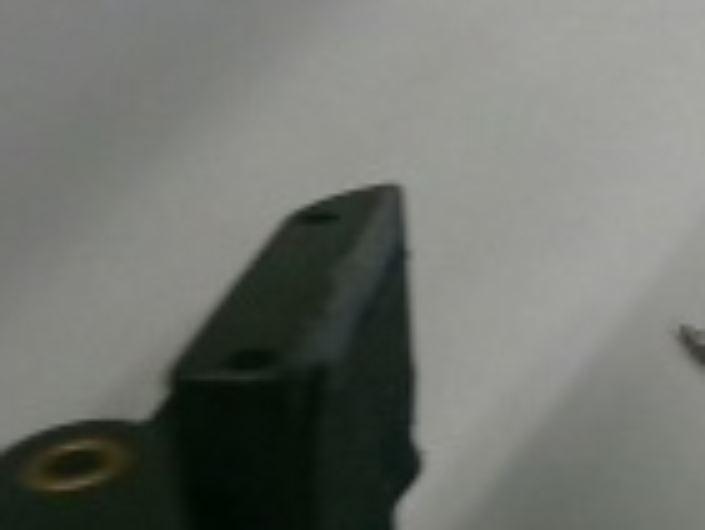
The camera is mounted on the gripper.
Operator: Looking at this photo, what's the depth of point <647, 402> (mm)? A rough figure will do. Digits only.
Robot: 132
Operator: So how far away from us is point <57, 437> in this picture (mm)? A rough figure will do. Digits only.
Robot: 80
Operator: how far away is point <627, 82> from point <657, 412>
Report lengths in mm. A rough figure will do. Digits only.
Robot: 49
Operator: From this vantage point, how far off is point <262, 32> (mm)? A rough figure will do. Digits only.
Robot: 153
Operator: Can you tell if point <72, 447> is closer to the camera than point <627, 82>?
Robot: Yep
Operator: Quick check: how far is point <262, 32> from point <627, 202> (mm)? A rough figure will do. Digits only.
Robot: 54
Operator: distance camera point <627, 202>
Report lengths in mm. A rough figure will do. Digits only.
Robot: 144
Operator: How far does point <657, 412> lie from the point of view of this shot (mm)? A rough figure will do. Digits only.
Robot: 132
